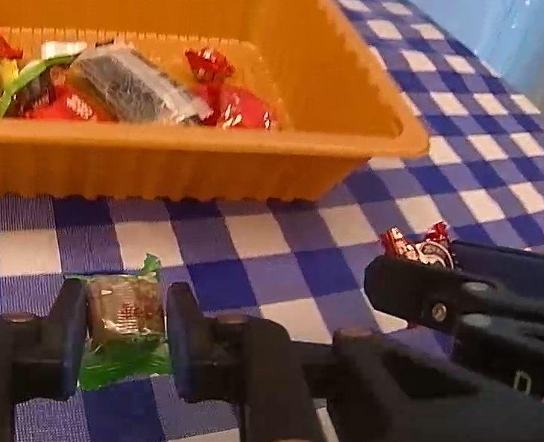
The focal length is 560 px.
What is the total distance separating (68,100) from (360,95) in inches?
6.21

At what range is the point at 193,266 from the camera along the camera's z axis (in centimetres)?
25.6

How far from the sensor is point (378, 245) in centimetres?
30.4

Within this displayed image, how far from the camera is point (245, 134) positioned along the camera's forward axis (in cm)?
23.3

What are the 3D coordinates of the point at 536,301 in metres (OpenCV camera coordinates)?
(0.070, 0.022, 0.135)

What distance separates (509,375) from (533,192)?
31.2cm

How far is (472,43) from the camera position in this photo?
0.943m

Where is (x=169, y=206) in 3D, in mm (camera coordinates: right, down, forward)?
(-51, -7, 277)

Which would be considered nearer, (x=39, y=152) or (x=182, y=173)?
(x=39, y=152)

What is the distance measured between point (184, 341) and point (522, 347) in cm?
7.3

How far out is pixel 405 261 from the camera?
0.595 feet

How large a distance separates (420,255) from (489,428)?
0.122 m

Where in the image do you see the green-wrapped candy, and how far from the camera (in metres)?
(124, 330), 0.137 metres

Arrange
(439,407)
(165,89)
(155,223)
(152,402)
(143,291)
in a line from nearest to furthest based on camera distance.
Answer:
1. (439,407)
2. (143,291)
3. (152,402)
4. (155,223)
5. (165,89)

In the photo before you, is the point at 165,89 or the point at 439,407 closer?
the point at 439,407

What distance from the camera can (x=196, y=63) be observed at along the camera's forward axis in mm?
345

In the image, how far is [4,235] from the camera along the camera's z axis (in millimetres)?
232

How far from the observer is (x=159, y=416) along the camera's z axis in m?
0.200

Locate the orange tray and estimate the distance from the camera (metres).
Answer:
[334,151], 0.247 metres
